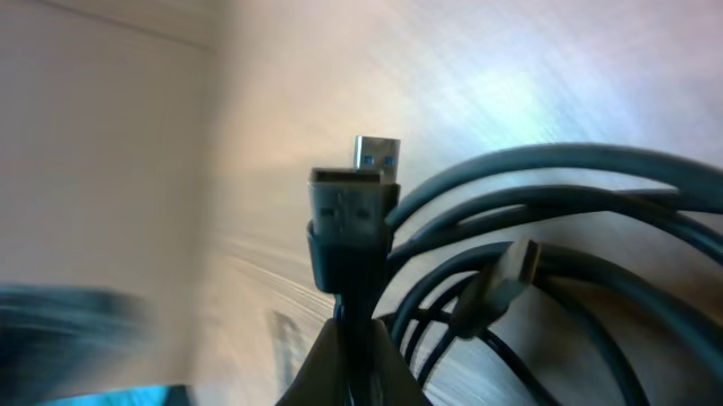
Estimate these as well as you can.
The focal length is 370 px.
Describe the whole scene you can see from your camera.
A black cable lies looped on a light brown surface, with a metal USB connector pointing up near the middle. Dark gripper parts show at the bottom edge, and the background is blurry, with a bright reflection on the surface and a patch of bright blue at the lower left.
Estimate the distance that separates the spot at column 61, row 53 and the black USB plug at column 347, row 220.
78.1 centimetres
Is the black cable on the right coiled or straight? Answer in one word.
Coiled
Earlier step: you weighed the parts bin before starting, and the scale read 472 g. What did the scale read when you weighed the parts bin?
472 g
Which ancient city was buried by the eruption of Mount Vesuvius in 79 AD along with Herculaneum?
Pompeii was buried along with Herculaneum in that eruption.
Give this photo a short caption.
Black USB cable on a table
